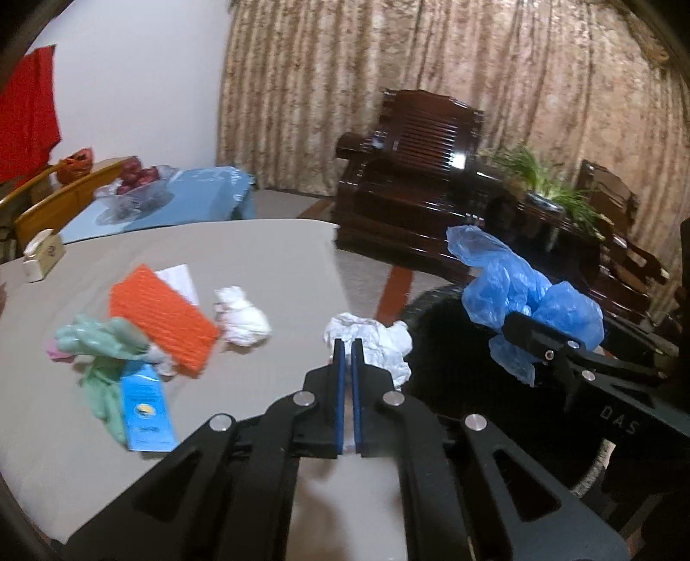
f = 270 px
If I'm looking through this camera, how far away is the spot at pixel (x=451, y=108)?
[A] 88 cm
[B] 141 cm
B
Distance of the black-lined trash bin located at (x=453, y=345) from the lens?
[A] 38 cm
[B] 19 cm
A
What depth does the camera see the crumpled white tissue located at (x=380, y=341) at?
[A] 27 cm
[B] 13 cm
B
